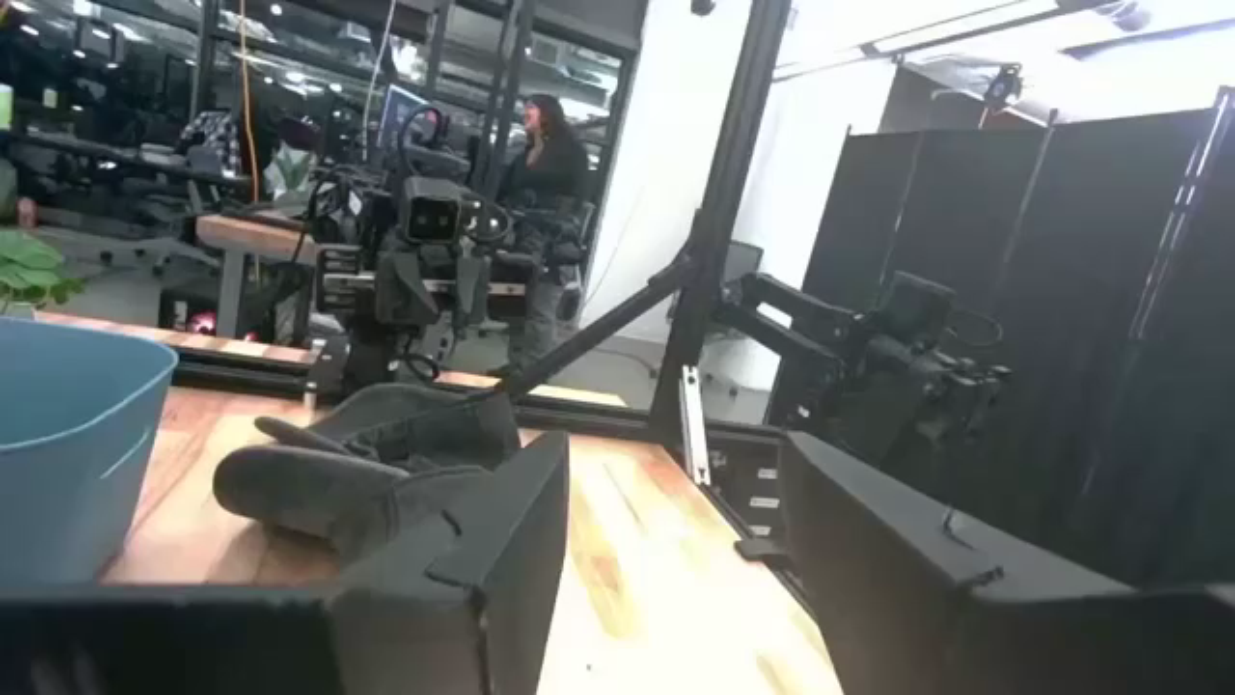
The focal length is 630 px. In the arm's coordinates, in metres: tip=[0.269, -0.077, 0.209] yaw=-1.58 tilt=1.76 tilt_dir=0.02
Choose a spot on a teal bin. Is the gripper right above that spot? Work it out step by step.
Teal bin: at (83, 377)
Spot straight below the gripper: below the picture
Offset right in the picture ≈ -0.331 m
Offset up in the picture ≈ 0.272 m
Picture right, in the arm's axes = (cos(yaw), sin(yaw)) = (cos(-1.58), sin(-1.58)) = (-0.009, -1.000)
Picture up, in the arm's axes = (-sin(yaw), cos(yaw)) = (1.000, -0.009)
Move = offset right × picture right + offset up × picture up = -0.331 × (-0.009, -1.000) + 0.272 × (1.000, -0.009) = (0.275, 0.329) m
Goal = tip + move = (0.269, -0.077) + (0.275, 0.329) = (0.544, 0.252) m
Distance to move = √(0.275² + 0.329²) = 0.429 m
Lined up (within 0.02 m)? 0.429 ≥ 0.02, so no
